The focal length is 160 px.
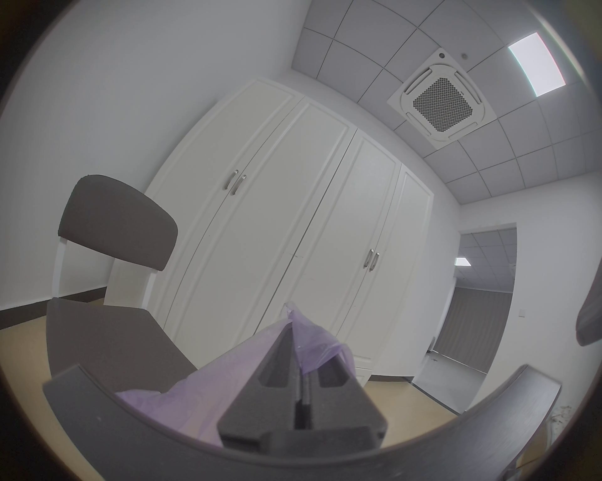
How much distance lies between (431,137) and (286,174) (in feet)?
6.87

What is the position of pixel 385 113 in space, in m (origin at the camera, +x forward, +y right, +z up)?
(1.573, 1.076, 1.626)

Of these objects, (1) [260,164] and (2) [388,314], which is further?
(2) [388,314]

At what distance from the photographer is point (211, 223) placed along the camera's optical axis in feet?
2.16

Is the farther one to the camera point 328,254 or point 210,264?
point 328,254

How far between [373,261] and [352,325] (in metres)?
0.37

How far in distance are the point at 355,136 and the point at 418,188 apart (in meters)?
0.59

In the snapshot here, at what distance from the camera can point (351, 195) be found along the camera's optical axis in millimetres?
837

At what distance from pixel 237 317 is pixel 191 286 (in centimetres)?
24.6

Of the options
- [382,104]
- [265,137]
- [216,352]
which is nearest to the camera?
[216,352]

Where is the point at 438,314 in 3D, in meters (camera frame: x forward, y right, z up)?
(1.748, 1.957, -1.042)

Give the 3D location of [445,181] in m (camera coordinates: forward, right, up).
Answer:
(1.926, 2.277, 0.949)

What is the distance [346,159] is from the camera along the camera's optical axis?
2.783 ft

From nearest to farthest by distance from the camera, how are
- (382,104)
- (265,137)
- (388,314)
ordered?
(265,137) < (388,314) < (382,104)

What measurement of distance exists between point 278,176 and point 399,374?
2616mm

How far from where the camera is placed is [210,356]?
61.1 centimetres

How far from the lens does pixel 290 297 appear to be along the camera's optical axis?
0.73 meters

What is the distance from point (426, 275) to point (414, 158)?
1575 mm

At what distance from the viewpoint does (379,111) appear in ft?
5.24

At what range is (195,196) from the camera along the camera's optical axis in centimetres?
64.7

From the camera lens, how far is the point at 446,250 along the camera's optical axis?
1.84 metres

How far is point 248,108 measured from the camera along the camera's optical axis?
2.399 feet

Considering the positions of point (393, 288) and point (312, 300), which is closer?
point (312, 300)
